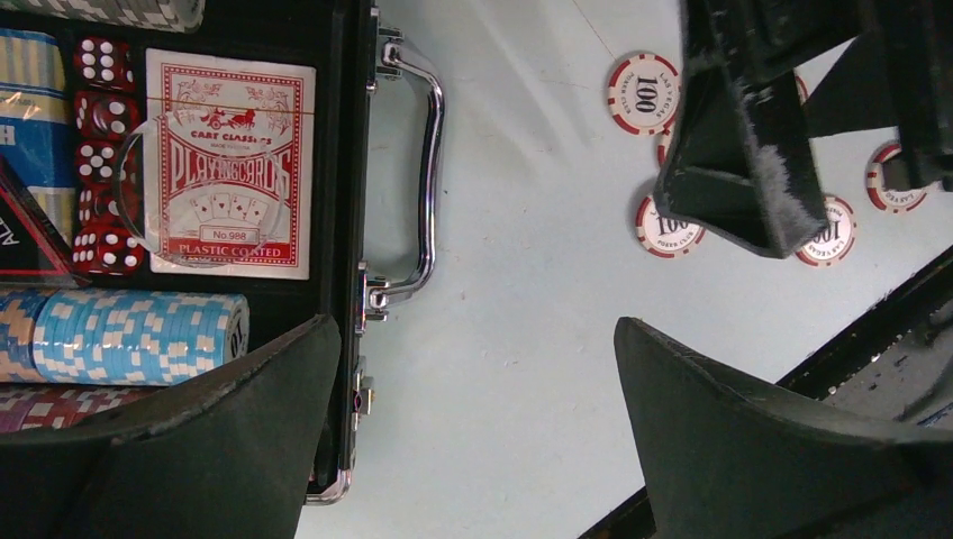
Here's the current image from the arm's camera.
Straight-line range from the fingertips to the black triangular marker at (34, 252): 17.6 cm.
